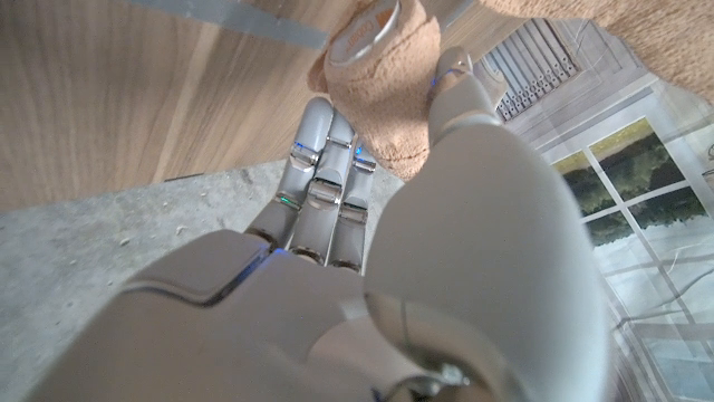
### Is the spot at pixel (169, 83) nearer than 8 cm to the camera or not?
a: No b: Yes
a: No

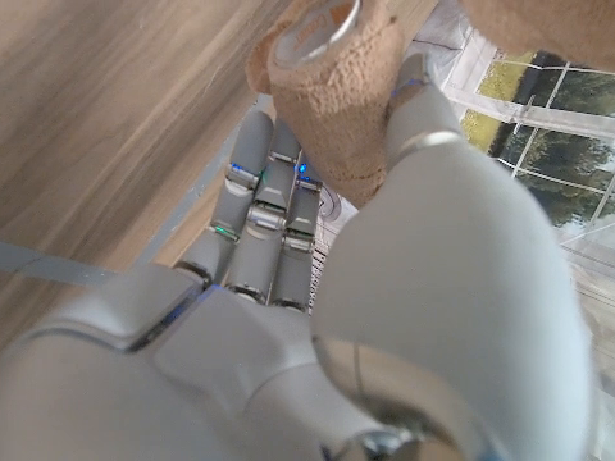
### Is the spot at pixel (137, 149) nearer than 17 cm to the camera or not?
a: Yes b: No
b: No

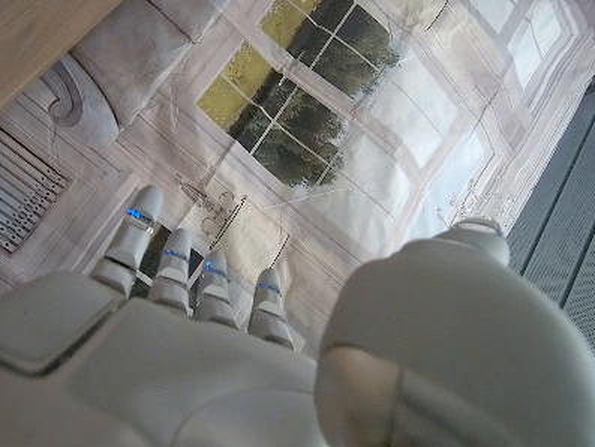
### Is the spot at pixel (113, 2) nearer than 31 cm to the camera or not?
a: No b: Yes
a: No

